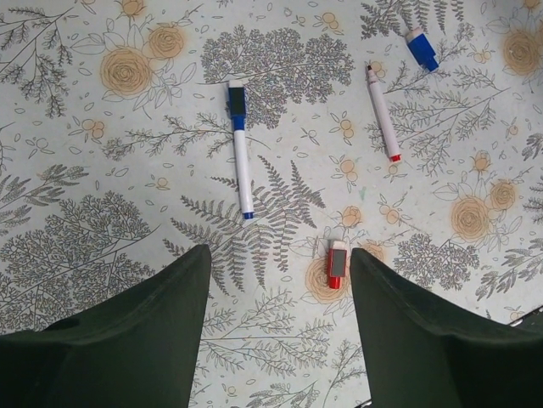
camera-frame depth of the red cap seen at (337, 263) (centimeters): 30.1
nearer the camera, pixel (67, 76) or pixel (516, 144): pixel (67, 76)
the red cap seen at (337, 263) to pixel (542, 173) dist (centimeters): 22.8
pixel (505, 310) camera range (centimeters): 33.2
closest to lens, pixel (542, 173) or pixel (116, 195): pixel (116, 195)
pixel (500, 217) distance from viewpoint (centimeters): 33.4
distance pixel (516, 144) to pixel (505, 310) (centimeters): 15.9
